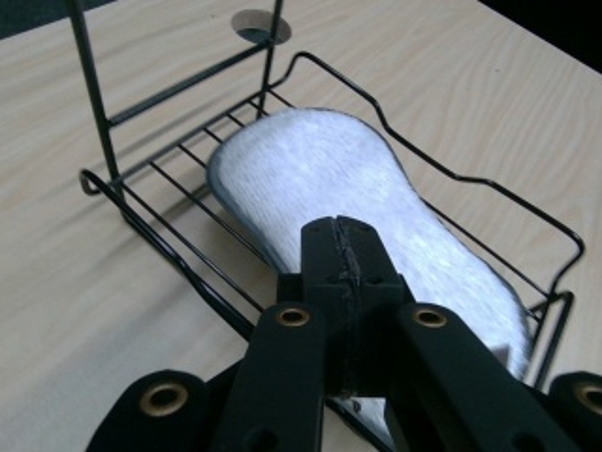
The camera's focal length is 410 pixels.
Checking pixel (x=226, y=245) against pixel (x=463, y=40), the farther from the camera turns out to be pixel (x=463, y=40).
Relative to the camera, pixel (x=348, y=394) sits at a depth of 3.3 inches.
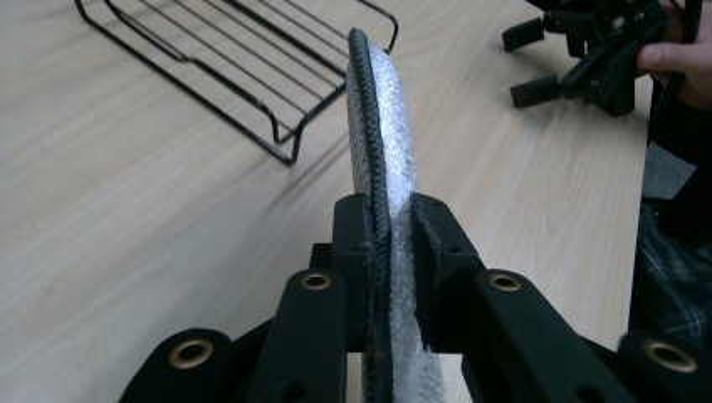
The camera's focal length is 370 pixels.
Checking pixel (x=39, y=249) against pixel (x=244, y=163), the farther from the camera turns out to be pixel (x=244, y=163).
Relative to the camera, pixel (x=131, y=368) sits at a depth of 6.5 inches.
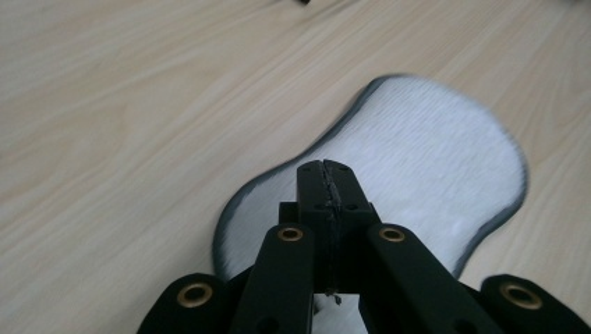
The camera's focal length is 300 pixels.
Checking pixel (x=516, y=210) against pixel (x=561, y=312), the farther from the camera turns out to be pixel (x=516, y=210).
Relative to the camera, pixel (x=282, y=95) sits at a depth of 7.0 inches.
